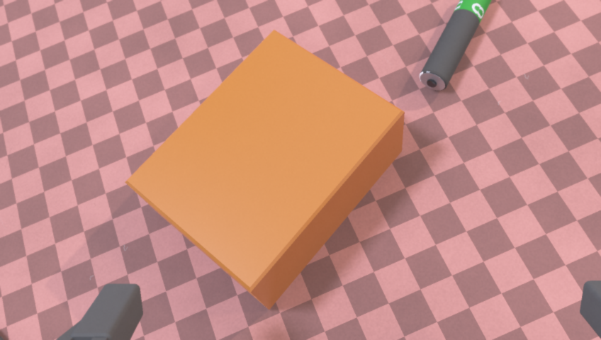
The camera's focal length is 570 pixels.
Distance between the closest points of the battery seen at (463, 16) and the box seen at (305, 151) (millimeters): 25 millimetres
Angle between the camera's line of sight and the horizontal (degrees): 65°
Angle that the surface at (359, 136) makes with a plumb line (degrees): 90°
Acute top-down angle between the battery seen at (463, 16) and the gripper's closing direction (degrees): 61°
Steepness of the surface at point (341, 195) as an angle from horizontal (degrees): 90°
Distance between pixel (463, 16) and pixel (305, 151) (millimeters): 83 millimetres
